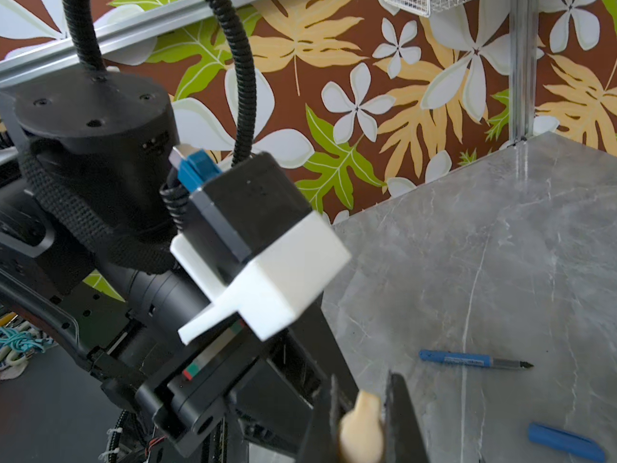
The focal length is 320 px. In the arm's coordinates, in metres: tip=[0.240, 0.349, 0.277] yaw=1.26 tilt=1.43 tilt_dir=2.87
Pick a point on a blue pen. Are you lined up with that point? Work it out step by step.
Blue pen: pixel (481, 361)
Spot straight below the gripper: below the picture
Offset right in the picture ~ 0.080 m
Offset up in the picture ~ 0.158 m
Picture right, in the arm's axes = (cos(yaw), sin(yaw)) = (cos(1.26), sin(1.26)) = (0.306, 0.952)
Picture up, in the arm's axes = (-sin(yaw), cos(yaw)) = (-0.952, 0.306)
Move = offset right * picture right + offset up * picture up = 0.080 * (0.306, 0.952) + 0.158 * (-0.952, 0.306) = (-0.126, 0.125) m
Target = tip + move = (0.240, 0.349) + (-0.126, 0.125) = (0.114, 0.474) m
Distance to move = sqrt((-0.126)**2 + 0.125**2) = 0.177 m
Lined up (within 0.02 m)? 0.177 >= 0.02, so no
